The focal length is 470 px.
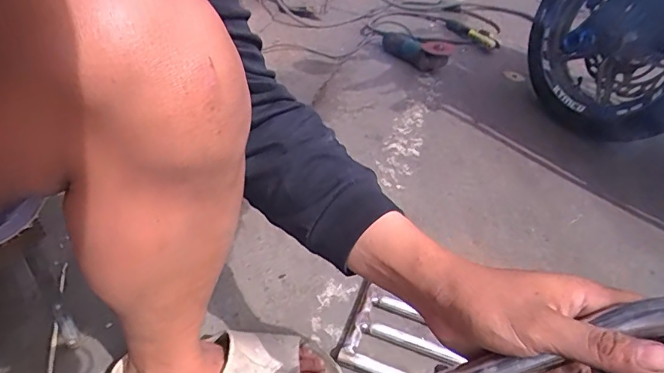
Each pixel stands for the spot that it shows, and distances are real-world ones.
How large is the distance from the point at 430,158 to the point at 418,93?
1.232 ft

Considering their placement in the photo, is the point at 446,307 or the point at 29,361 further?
the point at 29,361

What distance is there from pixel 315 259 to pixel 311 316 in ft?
0.36

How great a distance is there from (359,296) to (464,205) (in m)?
0.34

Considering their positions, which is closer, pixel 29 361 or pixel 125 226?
pixel 125 226

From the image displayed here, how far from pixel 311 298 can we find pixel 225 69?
0.55 metres

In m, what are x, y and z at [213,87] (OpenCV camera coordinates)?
(-0.061, -0.051, 0.242)

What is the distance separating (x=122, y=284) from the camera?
13.07 inches

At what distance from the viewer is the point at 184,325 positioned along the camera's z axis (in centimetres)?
46.1

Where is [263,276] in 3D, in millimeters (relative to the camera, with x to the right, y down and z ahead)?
(-112, 147, 767)

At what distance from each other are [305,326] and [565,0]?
3.401ft

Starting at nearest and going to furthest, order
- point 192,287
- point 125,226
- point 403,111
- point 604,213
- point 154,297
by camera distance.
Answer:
point 125,226 → point 154,297 → point 192,287 → point 604,213 → point 403,111

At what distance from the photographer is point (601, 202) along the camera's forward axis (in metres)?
1.01

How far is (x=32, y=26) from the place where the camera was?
8.06 inches

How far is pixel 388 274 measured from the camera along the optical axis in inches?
13.61

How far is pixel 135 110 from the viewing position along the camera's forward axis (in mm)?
224

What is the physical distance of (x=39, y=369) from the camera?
2.194 ft

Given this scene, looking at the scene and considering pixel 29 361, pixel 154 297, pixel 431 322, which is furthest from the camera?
pixel 29 361

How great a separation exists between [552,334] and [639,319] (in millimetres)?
56

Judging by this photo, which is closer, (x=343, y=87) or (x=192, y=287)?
(x=192, y=287)

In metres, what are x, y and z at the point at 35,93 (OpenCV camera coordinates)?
(-0.138, -0.044, 0.219)

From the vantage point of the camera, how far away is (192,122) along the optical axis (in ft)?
0.79

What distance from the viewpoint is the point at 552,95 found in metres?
1.28
